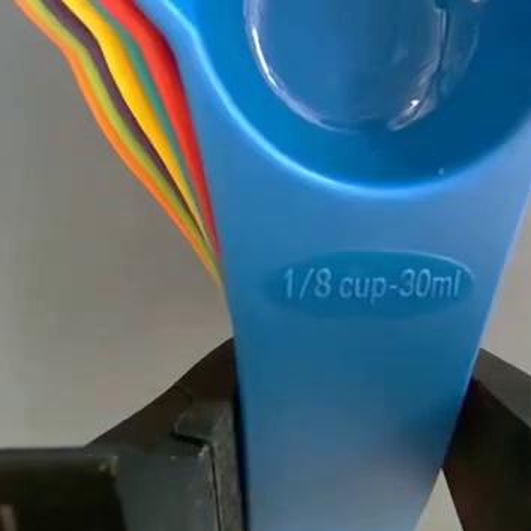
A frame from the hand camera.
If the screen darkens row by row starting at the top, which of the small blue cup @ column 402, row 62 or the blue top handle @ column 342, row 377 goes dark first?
the small blue cup
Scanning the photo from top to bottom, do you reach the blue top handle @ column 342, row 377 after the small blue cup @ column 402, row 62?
yes
